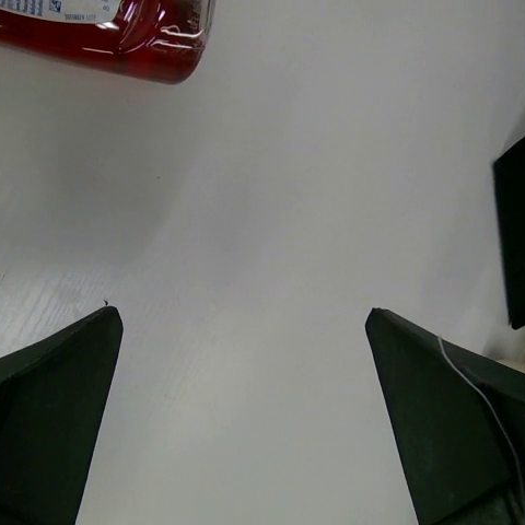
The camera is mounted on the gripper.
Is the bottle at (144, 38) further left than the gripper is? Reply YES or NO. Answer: YES.
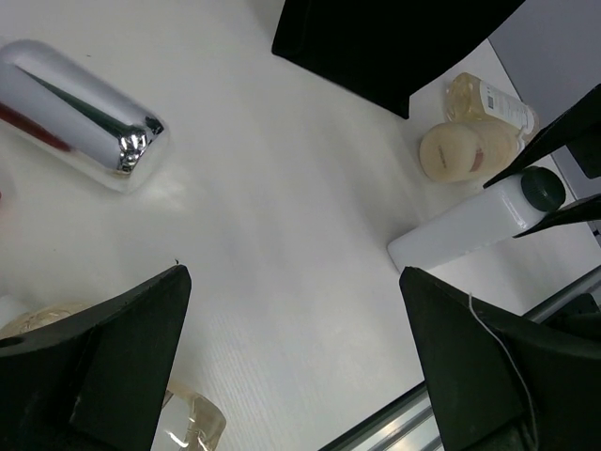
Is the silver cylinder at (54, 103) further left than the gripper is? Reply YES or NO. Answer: YES.
